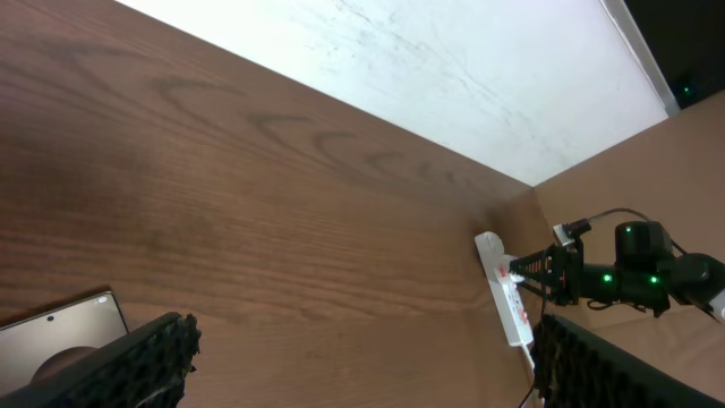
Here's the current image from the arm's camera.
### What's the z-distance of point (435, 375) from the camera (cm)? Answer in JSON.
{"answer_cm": 48.4}

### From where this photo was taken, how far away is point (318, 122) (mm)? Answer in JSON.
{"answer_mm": 549}

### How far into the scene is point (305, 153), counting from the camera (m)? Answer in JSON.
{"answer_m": 0.499}

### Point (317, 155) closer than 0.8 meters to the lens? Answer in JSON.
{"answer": true}

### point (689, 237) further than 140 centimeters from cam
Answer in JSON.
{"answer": false}

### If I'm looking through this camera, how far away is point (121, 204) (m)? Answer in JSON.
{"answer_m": 0.316}

